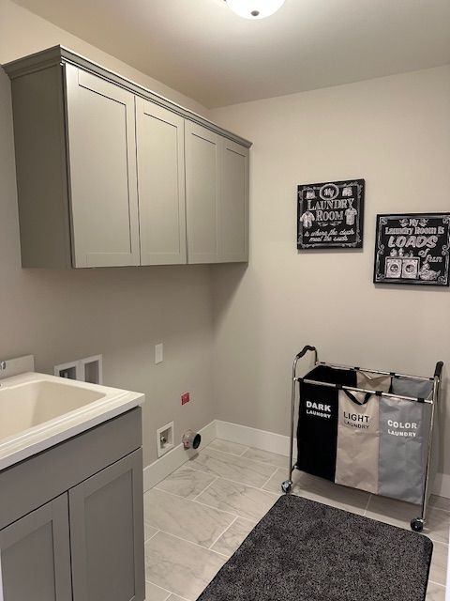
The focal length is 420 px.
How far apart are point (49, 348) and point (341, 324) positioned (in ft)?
5.94

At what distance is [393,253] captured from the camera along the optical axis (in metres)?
2.58

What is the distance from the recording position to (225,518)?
93.7 inches

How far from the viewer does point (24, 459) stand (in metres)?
1.19

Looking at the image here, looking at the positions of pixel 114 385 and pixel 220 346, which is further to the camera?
pixel 220 346

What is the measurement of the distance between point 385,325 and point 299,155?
1.26 m

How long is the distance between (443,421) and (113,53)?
282 cm

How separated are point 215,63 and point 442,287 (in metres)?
1.83

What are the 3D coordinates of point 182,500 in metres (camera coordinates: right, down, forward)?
(-0.26, 1.21, 2.55)

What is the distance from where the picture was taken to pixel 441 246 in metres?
2.44

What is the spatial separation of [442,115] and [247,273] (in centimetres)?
156

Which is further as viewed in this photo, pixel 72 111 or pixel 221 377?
pixel 221 377

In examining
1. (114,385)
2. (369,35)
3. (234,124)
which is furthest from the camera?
(234,124)

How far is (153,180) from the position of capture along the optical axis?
2.12m

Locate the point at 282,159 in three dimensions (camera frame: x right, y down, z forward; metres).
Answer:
(0.40, -0.98, 2.91)

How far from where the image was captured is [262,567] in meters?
1.99

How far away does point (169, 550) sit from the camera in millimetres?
2127

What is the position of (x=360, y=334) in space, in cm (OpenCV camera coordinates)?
(89, 22, 276)

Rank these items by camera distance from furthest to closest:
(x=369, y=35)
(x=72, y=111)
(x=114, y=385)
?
(x=114, y=385) → (x=369, y=35) → (x=72, y=111)

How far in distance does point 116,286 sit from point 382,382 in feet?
5.66

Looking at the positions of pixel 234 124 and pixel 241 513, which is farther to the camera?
pixel 234 124

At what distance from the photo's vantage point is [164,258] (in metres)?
2.21

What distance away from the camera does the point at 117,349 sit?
2.40 meters
